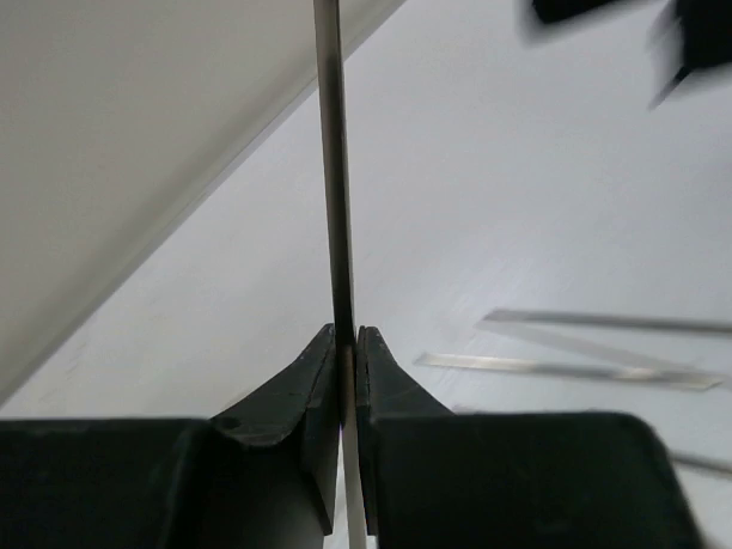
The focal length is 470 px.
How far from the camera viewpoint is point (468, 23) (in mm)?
589

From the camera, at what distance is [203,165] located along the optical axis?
21.48 inches

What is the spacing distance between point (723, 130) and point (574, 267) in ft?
0.713

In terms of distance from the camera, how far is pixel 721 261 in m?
0.401

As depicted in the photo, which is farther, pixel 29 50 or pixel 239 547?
pixel 29 50

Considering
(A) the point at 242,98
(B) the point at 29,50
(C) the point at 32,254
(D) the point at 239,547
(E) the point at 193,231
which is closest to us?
(D) the point at 239,547

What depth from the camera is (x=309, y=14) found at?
0.570 m

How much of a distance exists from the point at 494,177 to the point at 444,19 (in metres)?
0.260

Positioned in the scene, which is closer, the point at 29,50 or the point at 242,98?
the point at 29,50

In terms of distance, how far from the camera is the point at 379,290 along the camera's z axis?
0.440 m

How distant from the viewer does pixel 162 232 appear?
0.518 meters

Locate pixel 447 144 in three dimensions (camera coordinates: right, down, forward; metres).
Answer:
(0.088, -0.140, 0.506)

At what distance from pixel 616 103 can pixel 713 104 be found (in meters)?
0.091

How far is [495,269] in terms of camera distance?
0.431 metres

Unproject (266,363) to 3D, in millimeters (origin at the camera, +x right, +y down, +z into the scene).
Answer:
(-91, 81, 425)

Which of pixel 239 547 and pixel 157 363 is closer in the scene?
pixel 239 547

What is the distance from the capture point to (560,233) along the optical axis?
1.434ft

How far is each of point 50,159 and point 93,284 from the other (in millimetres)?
145

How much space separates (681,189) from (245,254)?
0.428 metres

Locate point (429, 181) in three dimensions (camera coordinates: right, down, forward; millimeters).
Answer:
(66, -97, 488)

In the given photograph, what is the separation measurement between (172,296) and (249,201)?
0.424 feet

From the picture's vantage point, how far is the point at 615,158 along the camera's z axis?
1.527ft

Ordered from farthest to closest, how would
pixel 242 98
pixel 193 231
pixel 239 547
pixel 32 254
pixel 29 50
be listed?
pixel 242 98, pixel 193 231, pixel 32 254, pixel 29 50, pixel 239 547
